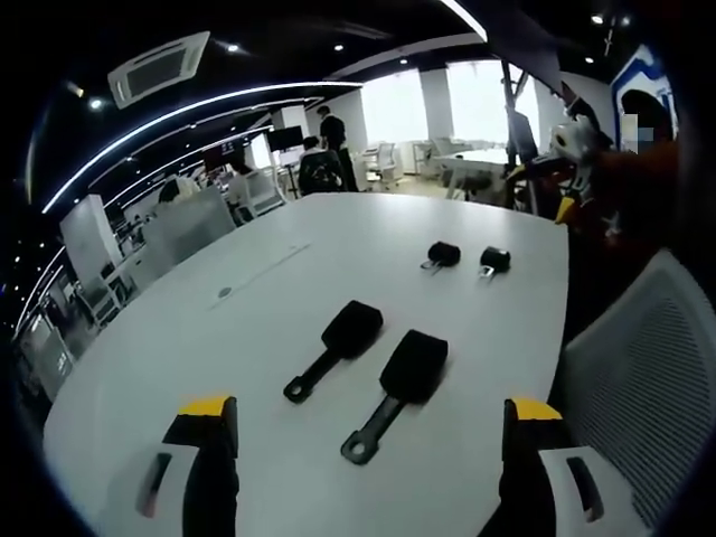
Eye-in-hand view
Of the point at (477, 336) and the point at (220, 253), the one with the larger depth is the point at (220, 253).
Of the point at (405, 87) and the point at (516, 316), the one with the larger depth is the point at (405, 87).
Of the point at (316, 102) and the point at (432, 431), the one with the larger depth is the point at (316, 102).
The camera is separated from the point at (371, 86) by 3.633 meters.
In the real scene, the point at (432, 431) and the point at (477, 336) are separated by 0.134 meters, point to point.
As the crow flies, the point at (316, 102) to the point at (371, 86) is 1.663 meters.
